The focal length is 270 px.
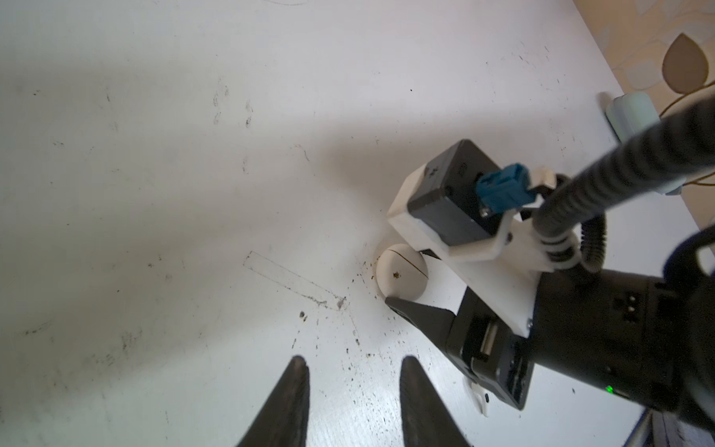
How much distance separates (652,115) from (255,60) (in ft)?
2.182

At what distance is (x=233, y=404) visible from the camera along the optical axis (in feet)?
0.581

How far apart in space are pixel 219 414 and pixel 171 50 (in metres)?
0.268

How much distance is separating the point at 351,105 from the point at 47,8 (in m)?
0.244

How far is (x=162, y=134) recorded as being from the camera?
0.204 metres

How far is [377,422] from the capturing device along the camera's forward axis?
20.9 cm

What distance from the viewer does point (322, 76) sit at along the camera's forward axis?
0.911ft

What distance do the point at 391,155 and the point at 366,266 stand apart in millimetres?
116

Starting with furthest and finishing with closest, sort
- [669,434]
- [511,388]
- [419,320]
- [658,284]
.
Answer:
[669,434] → [419,320] → [511,388] → [658,284]

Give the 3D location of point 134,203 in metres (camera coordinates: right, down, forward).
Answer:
(-0.157, -0.013, 0.185)

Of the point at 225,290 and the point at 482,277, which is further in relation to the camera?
the point at 225,290

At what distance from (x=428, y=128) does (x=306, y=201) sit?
0.584 feet

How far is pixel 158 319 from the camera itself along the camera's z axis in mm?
174

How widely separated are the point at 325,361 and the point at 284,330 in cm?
3.9

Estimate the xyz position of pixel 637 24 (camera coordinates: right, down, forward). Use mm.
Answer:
(620, -413, 583)

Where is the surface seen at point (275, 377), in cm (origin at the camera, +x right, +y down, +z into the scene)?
(-5.8, 10.3, 19.0)

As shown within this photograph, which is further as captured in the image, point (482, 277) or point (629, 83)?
point (629, 83)

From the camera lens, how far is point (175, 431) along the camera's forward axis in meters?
0.163

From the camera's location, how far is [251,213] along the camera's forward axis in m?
0.213

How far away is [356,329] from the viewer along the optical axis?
0.221 m

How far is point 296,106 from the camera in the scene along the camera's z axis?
256 mm

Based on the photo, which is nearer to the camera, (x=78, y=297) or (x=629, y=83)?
(x=78, y=297)

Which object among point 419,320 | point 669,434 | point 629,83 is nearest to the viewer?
point 419,320
